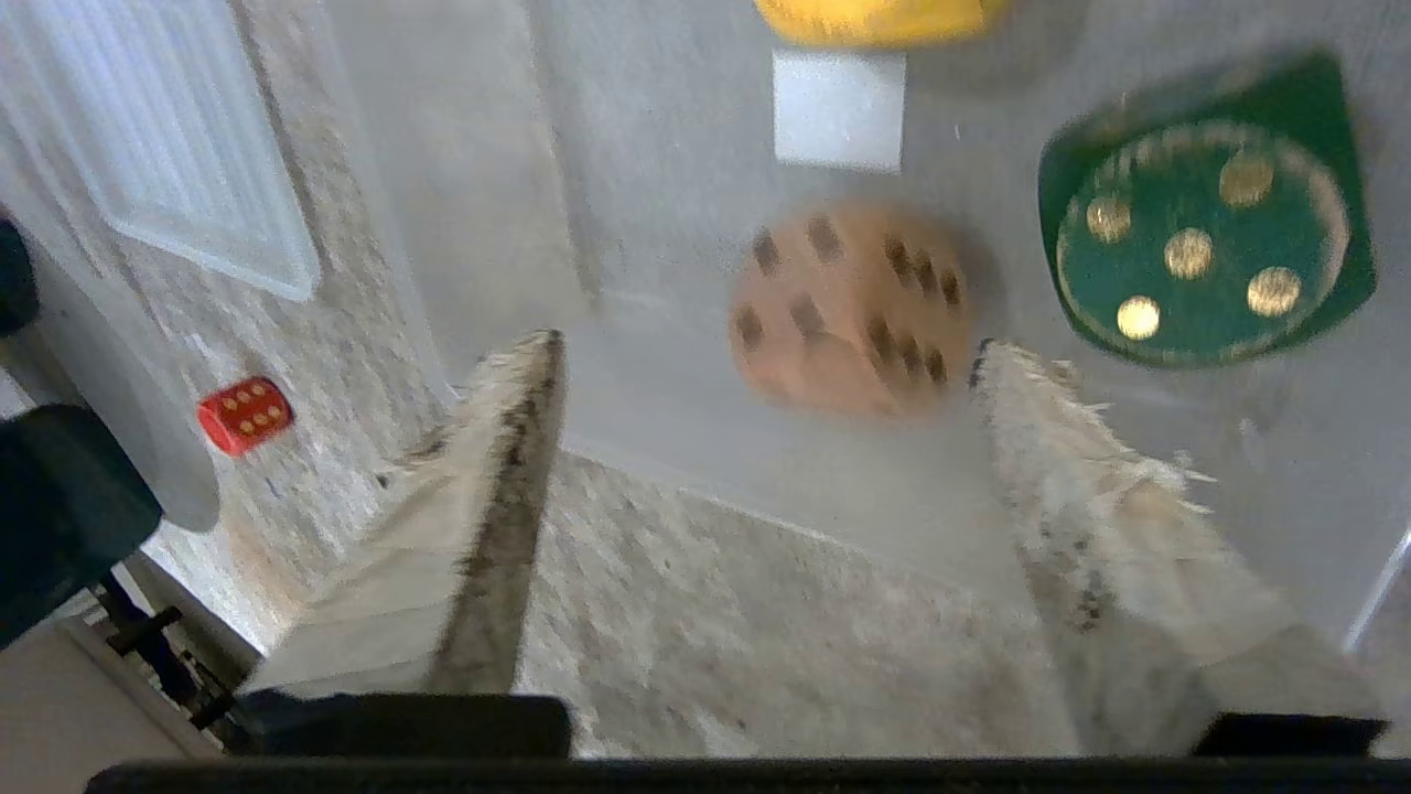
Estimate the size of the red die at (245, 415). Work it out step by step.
Actual size ≈ 5.1 cm
Edge pixels: (229, 387), (261, 442)
Apparent size = sqrt((261 - 229)^2 + (442 - 387)^2) = 64 px
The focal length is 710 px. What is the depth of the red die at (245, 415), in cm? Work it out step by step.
Distance = focal length * actual size / apparent size = 710 * 5.1 / 64 = 56.6 cm
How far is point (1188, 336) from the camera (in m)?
0.138
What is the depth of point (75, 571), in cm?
103.5
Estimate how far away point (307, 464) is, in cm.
63.7
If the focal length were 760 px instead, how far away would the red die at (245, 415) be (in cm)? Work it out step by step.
Distance = focal length * actual size / apparent size = 760 * 5.1 / 64 = 60.6 cm
